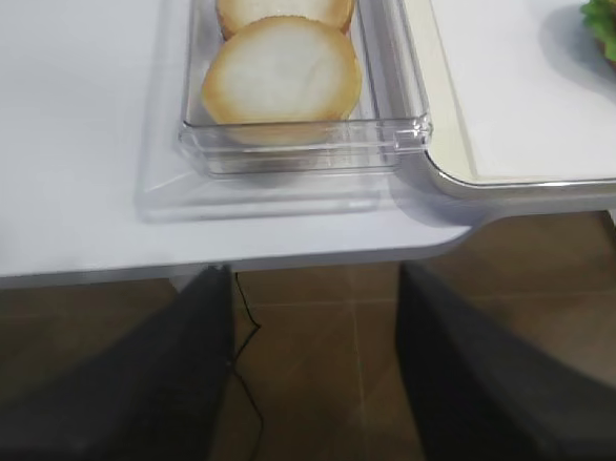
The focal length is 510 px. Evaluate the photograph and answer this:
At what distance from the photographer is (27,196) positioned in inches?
12.07

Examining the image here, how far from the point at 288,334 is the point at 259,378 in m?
0.117

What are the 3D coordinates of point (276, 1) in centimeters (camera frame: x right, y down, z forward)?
(-2.1, -15.7, 34.7)

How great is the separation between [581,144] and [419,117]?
126 mm

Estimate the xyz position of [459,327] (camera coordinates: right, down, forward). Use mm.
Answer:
(25, 16, 87)

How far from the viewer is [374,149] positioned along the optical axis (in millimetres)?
276

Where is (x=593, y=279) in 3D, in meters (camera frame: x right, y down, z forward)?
(0.694, 0.119, 1.268)

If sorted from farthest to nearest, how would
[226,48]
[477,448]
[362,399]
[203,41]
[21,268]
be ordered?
[362,399] → [203,41] → [226,48] → [21,268] → [477,448]

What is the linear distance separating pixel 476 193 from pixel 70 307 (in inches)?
45.27

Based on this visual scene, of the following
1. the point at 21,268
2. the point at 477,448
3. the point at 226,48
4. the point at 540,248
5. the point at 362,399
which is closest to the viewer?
the point at 477,448

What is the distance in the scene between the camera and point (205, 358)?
96mm

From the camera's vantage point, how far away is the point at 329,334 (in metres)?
1.210

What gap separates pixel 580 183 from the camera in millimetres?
290

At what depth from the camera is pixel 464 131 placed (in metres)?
0.331

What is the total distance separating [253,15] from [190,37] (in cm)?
5.2

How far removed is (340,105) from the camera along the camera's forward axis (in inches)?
11.59

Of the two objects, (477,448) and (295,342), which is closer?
(477,448)

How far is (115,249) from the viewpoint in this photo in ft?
0.954

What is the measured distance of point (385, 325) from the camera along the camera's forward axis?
122.0cm

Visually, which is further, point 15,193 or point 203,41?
point 203,41

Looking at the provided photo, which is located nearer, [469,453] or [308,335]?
[469,453]

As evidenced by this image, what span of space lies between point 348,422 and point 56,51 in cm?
96.2

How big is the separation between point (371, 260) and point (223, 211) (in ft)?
0.300
